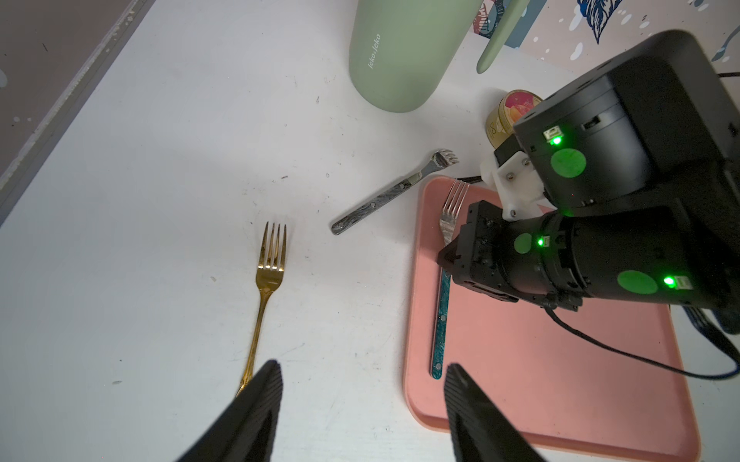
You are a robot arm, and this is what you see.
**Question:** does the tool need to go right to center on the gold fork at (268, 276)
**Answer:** No

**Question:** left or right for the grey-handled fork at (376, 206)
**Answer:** Right

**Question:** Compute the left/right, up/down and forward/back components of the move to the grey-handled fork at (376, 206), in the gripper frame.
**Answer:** Right 0.014 m, down 0.034 m, forward 0.226 m

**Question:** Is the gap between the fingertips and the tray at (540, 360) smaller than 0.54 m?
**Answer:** Yes

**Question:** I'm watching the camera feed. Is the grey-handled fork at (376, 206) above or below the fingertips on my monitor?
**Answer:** Above

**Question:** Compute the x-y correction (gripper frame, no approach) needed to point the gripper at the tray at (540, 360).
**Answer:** Right 0.206 m, down 0.183 m

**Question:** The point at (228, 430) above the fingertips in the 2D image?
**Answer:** No

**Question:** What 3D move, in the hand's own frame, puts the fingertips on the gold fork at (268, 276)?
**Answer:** Left 0.100 m, down 0.077 m, forward 0.155 m

